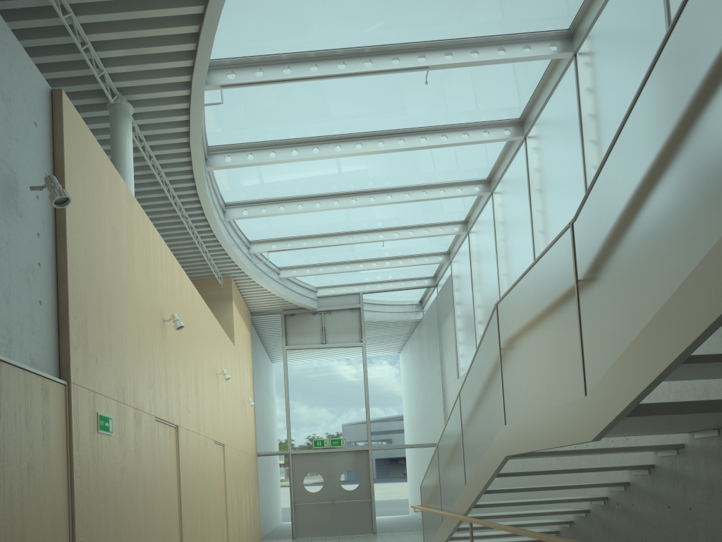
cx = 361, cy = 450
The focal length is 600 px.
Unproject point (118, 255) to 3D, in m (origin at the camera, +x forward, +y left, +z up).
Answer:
(5.18, 2.09, 1.68)

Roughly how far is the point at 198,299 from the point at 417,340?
25.0 feet

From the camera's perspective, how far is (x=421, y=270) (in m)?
14.6

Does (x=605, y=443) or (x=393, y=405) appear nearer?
(x=605, y=443)

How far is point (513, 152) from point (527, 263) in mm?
1768

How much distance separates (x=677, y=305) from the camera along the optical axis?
2399 millimetres

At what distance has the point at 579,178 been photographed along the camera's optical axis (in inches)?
268

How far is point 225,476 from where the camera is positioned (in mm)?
10051

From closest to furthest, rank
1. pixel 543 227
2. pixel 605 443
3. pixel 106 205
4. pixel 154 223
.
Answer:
pixel 106 205, pixel 605 443, pixel 543 227, pixel 154 223

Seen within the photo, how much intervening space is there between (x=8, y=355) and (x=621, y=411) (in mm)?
3324

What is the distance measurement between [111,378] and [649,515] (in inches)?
195

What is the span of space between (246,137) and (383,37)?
7.76 feet

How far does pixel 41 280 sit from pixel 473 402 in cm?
378

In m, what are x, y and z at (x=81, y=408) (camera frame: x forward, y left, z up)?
(4.21, 1.97, 0.30)

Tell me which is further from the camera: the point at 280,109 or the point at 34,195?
the point at 280,109

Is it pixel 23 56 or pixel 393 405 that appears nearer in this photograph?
pixel 23 56

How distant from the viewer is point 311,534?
14.8 m

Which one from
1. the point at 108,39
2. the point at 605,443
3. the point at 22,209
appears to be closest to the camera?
the point at 22,209

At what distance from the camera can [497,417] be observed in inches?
199

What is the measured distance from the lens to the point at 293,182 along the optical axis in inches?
369

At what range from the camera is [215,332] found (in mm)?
9760

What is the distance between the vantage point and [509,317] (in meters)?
4.59

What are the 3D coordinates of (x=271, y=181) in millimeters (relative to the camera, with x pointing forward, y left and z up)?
(9242, 1387, 4154)
